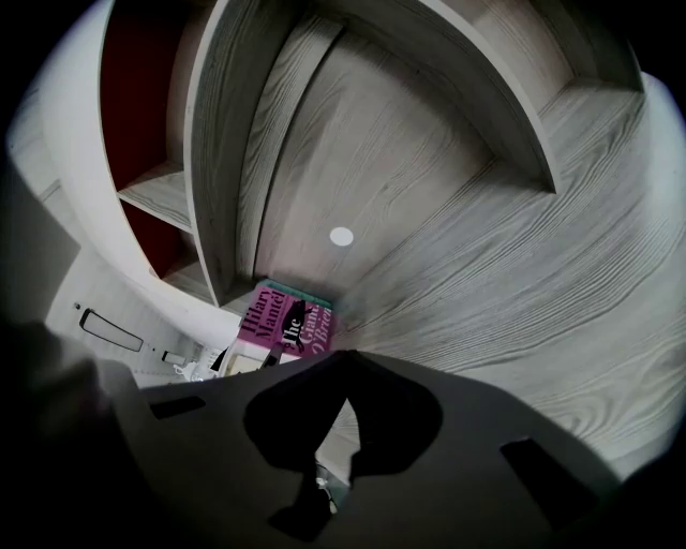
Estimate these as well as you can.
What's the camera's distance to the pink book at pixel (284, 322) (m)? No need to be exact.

0.41 meters.

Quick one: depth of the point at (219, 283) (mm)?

333 millimeters.

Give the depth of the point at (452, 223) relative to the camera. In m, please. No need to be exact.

0.22 meters.

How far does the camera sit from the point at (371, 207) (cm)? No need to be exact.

28 centimeters.

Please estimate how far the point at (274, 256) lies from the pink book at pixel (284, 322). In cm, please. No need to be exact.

18 centimeters.

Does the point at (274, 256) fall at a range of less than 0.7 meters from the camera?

Yes.

